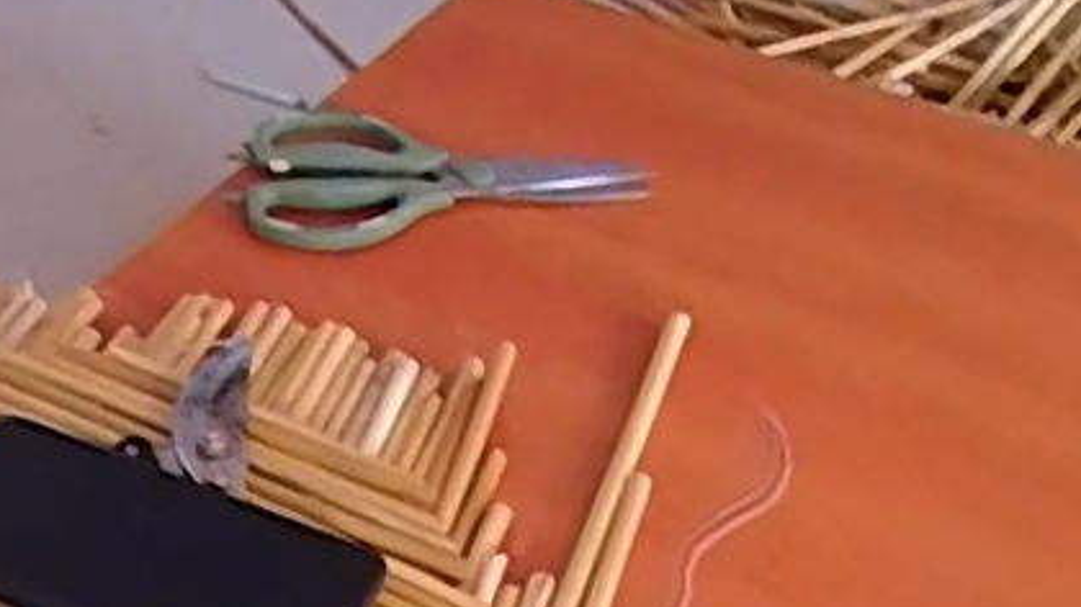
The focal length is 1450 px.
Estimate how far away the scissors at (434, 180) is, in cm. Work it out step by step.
Edge pixels: (246, 188), (650, 185)
Real span parallel to the image plane ≈ 21.2 cm
Span in pixels = √((650 − 246)² + (188 − 185)²) = 404 px
Depth = focal length × real span / span in pixels = 1450 × 21.2 / 404 = 76.1 cm
